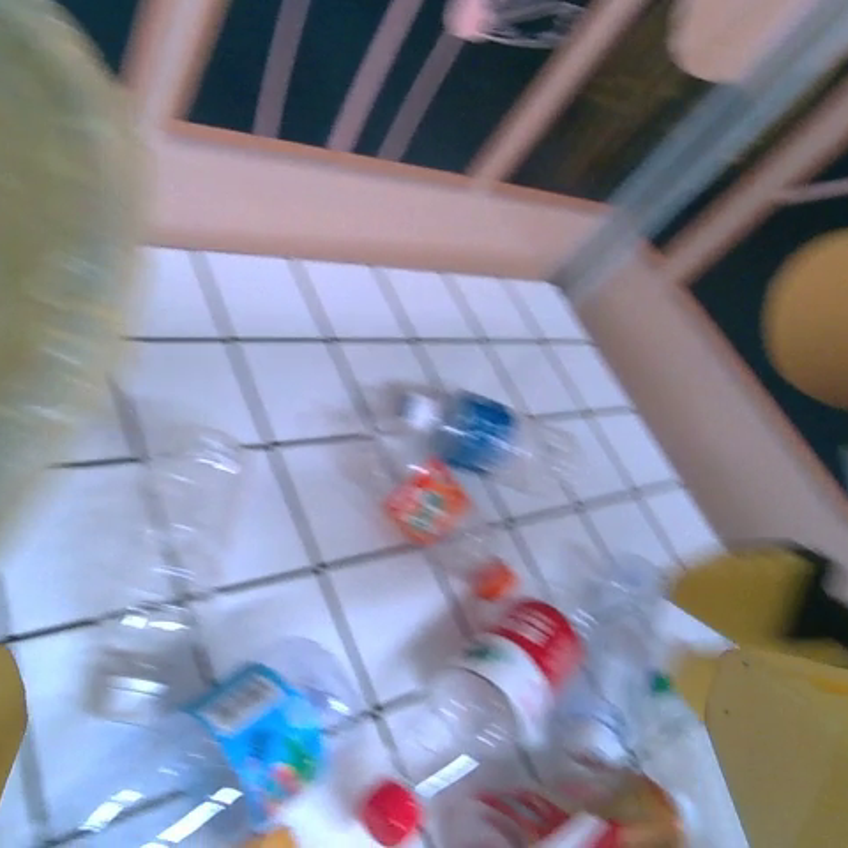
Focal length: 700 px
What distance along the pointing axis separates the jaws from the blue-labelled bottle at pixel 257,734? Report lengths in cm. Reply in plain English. Ignoring sideways offset, the blue-labelled bottle at pixel 257,734 is ahead of the fingertips along the tool axis by 16.1 cm.
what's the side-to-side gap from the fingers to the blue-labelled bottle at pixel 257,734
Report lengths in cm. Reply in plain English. The side offset from the fingertips to the blue-labelled bottle at pixel 257,734 works out to 4.9 cm left.
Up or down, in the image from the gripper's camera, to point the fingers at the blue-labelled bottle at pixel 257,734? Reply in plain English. In the camera picture, the jaws need to travel toward the blue-labelled bottle at pixel 257,734 by going down.
